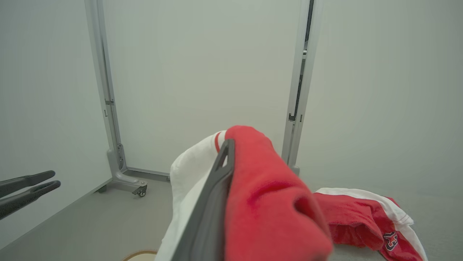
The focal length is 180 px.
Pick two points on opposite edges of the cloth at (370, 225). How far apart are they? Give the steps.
Real size ≈ 9.7 cm
Edge pixels: (364, 247), (380, 195)
Apparent size = √((380 − 364)² + (247 − 195)²) = 54 px
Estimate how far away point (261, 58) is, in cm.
79.0
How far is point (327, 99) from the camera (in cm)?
77.5
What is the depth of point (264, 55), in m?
0.785
